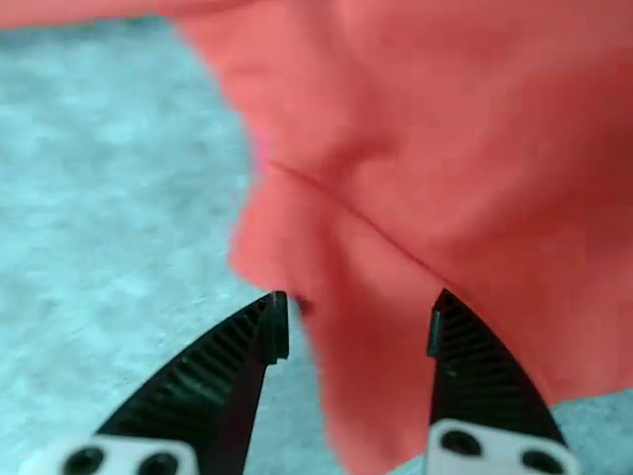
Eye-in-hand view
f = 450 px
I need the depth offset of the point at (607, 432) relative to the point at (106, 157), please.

4.5cm

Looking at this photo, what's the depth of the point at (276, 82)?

13.0cm

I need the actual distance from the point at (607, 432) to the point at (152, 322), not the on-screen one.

18.2cm

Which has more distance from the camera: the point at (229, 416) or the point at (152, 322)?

the point at (152, 322)

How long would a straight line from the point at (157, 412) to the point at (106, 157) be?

7.9cm

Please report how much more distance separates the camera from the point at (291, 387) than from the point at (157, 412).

8.8cm

